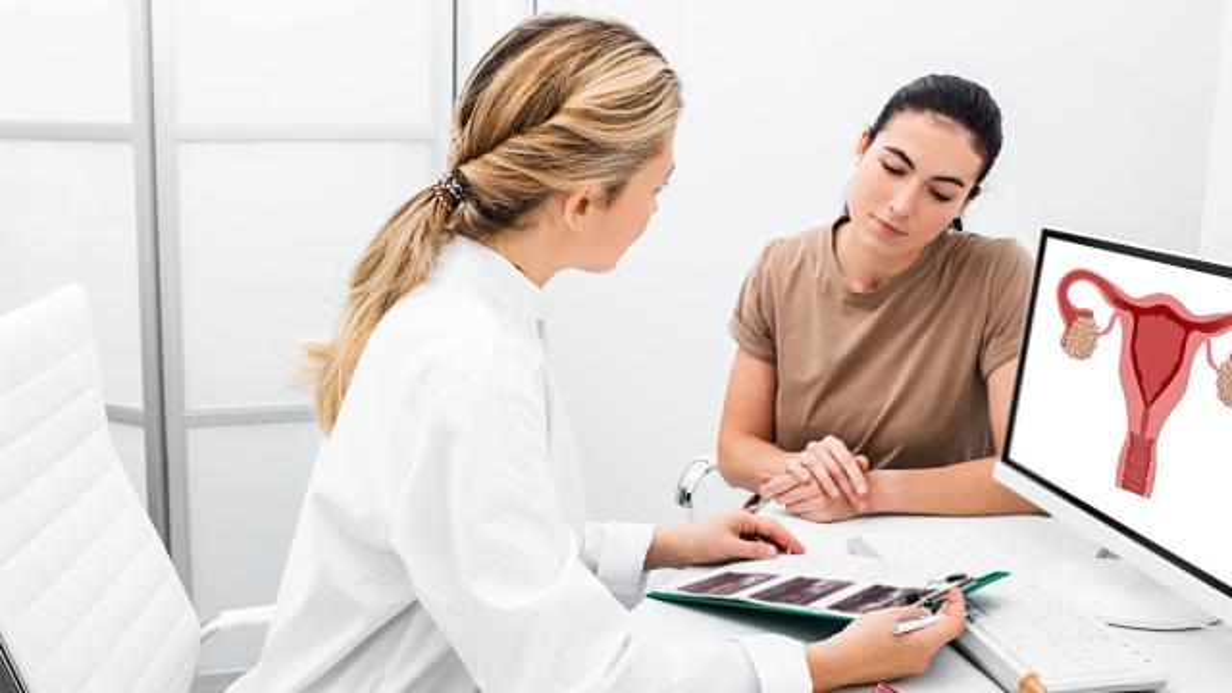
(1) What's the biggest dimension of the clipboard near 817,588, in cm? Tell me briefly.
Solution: Estimated 32cm.
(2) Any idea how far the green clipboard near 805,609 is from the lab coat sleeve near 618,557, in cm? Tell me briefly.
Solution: Close to 23cm.
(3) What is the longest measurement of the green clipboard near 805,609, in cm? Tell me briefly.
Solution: Looks like 31cm.
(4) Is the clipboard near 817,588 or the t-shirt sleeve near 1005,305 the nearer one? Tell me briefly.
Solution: The clipboard is closer.
